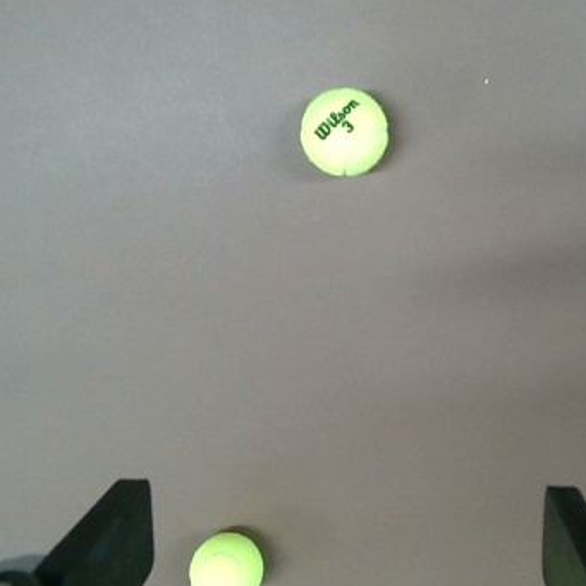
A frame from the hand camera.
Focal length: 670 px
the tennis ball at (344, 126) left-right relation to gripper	left
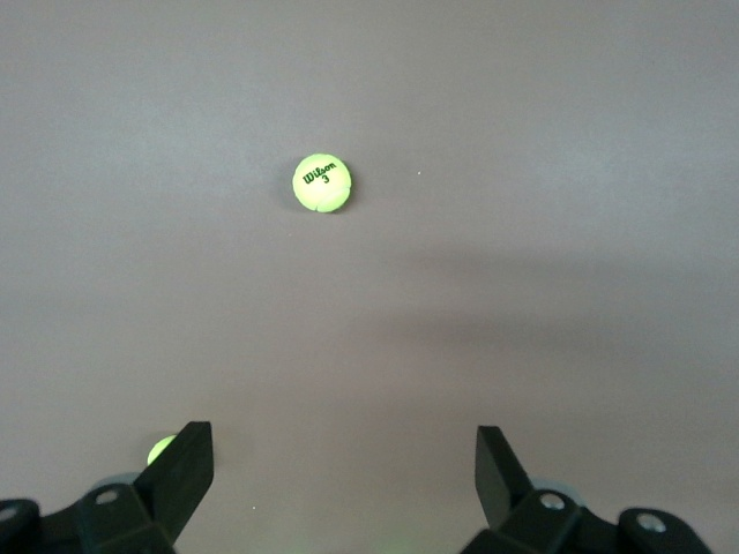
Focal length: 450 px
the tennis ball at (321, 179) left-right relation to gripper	left
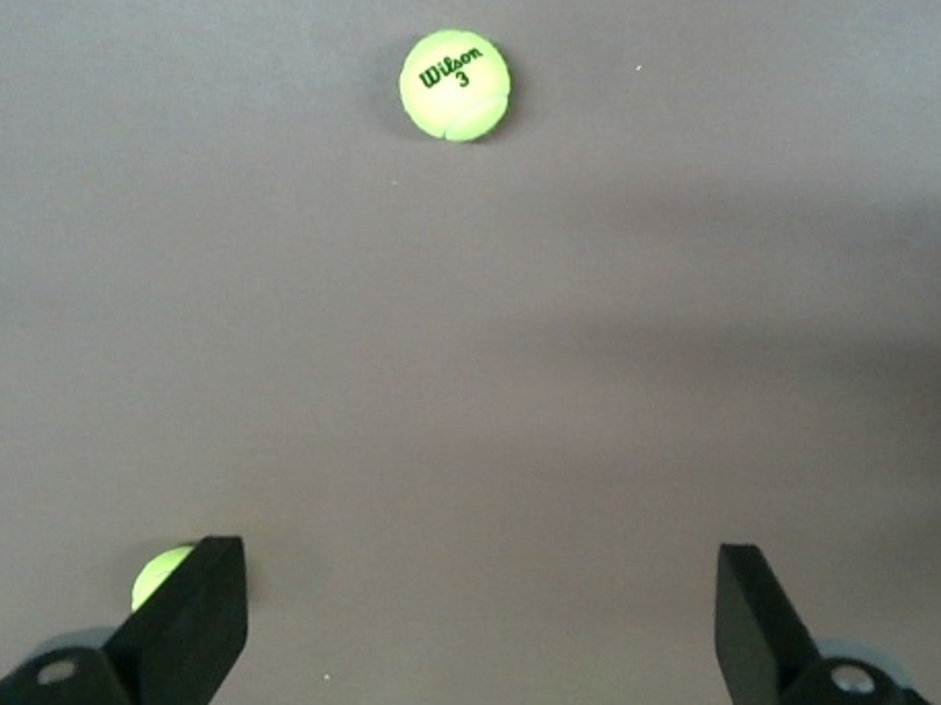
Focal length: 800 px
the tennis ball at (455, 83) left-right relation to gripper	left
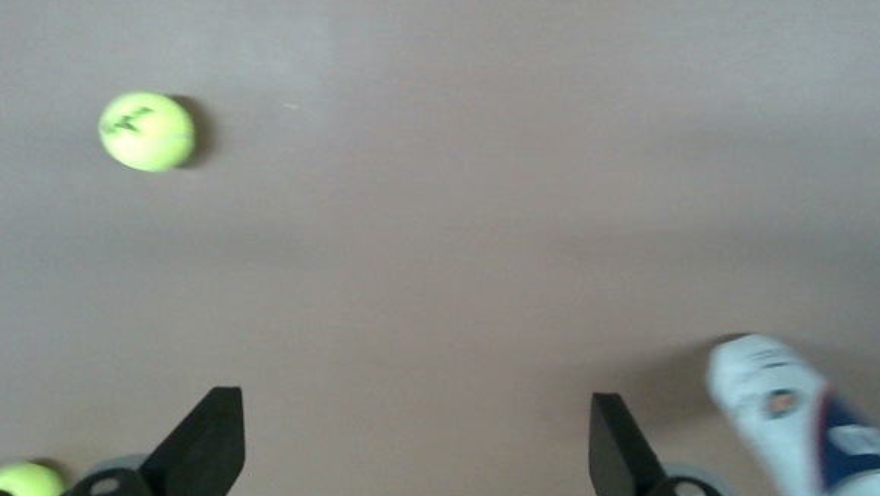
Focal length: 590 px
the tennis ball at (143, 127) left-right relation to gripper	left
